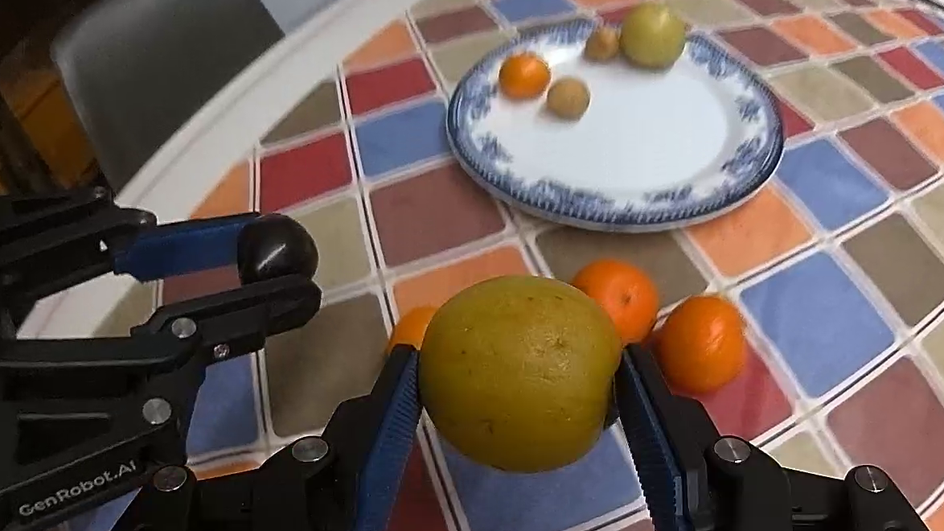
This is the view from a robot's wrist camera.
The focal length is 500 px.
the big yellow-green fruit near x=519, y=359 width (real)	0.046 metres.
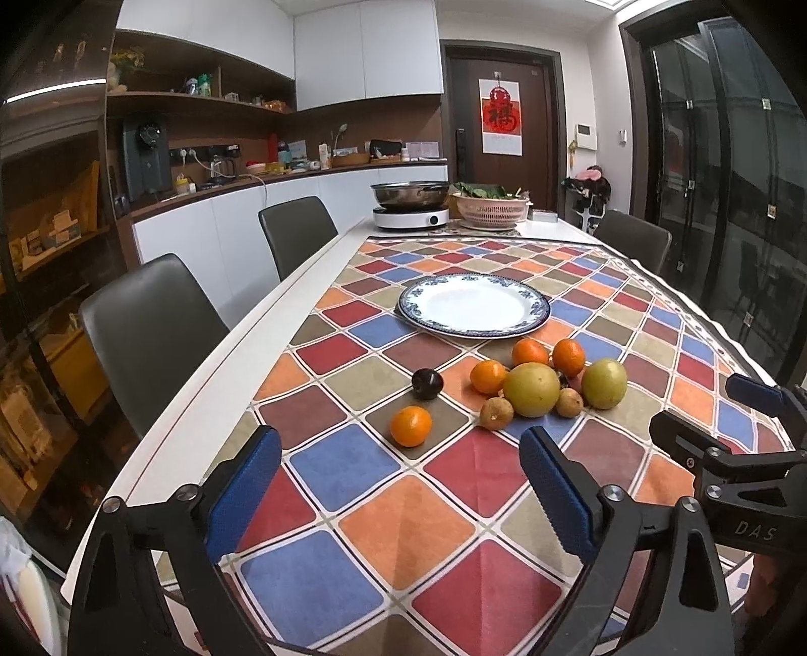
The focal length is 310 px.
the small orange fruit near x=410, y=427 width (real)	0.030 metres.
